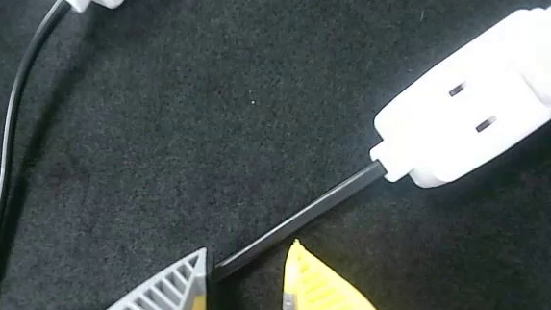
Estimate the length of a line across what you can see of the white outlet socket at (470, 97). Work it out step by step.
True span ≈ 3.0 cm
Opposite edges: (444, 58), (506, 149)
Apparent span = √((506 - 444)² + (149 - 58)²) = 110 px
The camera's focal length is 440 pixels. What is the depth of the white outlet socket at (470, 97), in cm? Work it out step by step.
Depth = focal length × true span / apparent span = 440 × 3.0 / 110 = 12.0 cm
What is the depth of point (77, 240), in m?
0.140
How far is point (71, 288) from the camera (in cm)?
13.9
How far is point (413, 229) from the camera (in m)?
0.136
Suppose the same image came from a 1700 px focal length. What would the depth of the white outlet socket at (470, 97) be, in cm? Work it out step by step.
Depth = focal length × true span / apparent span = 1700 × 3.0 / 110 = 46.4 cm
